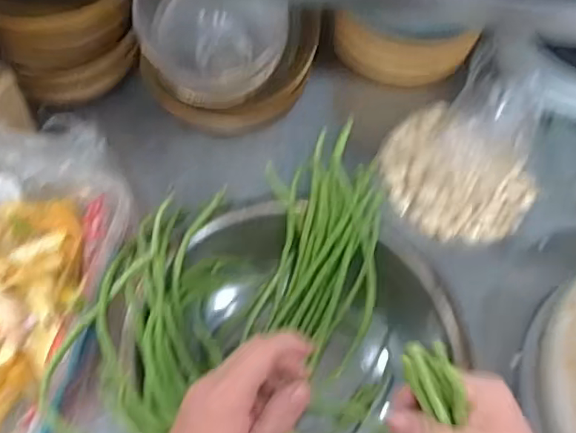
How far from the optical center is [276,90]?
2.591 ft

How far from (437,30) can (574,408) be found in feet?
1.727

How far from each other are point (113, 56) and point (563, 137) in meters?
0.672

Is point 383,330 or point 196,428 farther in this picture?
point 383,330

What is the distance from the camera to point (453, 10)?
32.29 inches

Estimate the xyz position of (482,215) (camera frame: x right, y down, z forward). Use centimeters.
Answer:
(26.1, 0.0, 78.4)

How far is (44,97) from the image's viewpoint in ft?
2.550

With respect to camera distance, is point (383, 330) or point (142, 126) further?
point (142, 126)

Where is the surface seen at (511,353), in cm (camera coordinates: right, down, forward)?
(27.9, 17.3, 72.0)

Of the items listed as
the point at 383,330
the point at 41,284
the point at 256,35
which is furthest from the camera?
the point at 256,35

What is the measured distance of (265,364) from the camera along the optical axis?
1.117 feet

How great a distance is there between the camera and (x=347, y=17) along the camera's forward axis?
2.749ft

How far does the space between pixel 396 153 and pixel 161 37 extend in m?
0.353

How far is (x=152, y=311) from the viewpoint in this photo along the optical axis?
56.1 cm

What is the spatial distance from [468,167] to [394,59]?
20.4cm

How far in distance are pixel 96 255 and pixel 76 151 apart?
13.9 centimetres

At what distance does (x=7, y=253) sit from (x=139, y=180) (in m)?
0.237

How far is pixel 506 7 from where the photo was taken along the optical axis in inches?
31.64

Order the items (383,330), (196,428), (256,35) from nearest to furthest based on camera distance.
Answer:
(196,428) → (383,330) → (256,35)

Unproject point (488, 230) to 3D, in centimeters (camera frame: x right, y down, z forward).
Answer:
(27.0, 2.1, 78.4)

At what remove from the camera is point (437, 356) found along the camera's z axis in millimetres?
364

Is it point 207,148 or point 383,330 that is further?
point 207,148

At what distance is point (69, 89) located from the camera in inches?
31.16
